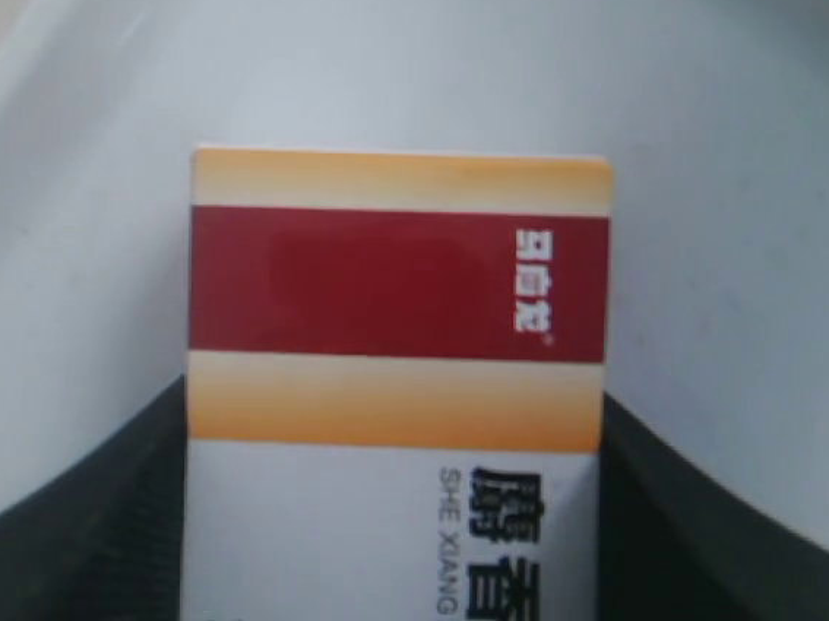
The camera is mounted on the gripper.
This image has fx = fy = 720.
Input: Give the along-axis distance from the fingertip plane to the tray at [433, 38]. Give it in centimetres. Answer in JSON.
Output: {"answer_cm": 3.4}
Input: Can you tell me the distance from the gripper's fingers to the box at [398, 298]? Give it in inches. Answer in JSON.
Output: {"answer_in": 1.3}
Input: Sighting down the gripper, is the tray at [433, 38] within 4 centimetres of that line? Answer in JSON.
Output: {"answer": false}
